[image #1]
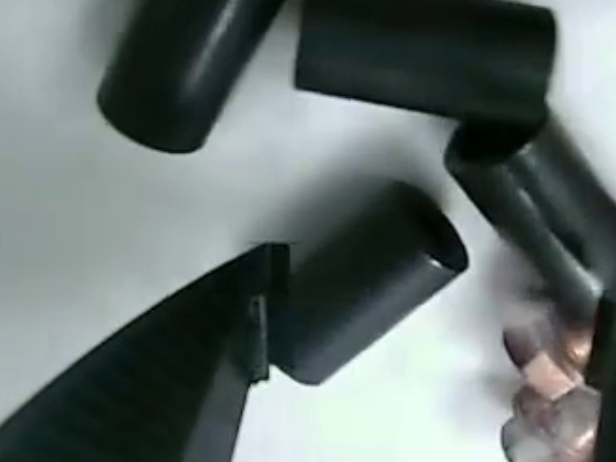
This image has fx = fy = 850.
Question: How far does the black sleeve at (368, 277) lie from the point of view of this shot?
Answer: 132 mm

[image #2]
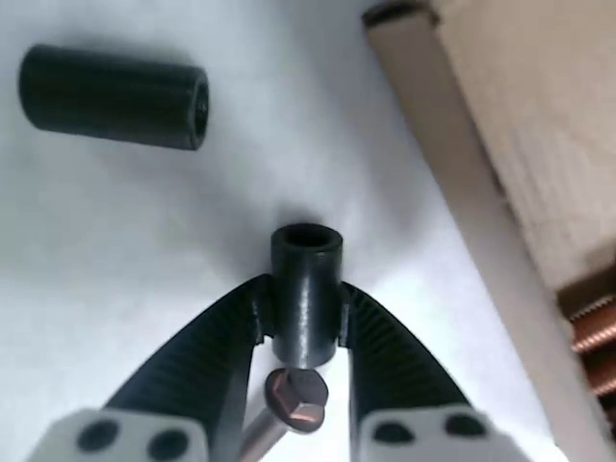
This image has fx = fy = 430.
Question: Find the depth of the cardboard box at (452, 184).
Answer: 97 mm

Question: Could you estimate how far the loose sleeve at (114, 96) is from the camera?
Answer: 79 mm

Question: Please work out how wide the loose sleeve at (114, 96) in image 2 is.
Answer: 16 mm

